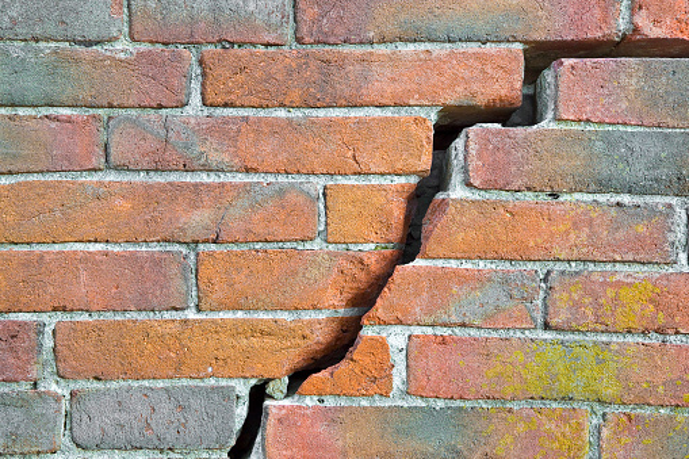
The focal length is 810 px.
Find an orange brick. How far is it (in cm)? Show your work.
Position in the image: (272, 145)
Edges: (110, 142), (429, 145)
Size in the image = √((429 - 110)² + (145 - 142)²) = 319 px
Physical size ≈ 21.3 cm
Distance from the camera = focal length · physical size / size in the image = 810 · 21.3 / 319 = 54.1 cm
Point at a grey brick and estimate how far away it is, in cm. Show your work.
Position in the image: (153, 417)
Edges: (72, 419), (233, 416)
Size in the image = √((233 - 72)² + (419 - 416)²) = 161 px
Physical size ≈ 10.7 cm
Distance from the camera = focal length · physical size / size in the image = 810 · 10.7 / 161 = 53.8 cm
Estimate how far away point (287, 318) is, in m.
0.54
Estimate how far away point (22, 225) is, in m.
0.53
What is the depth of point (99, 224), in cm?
53.4
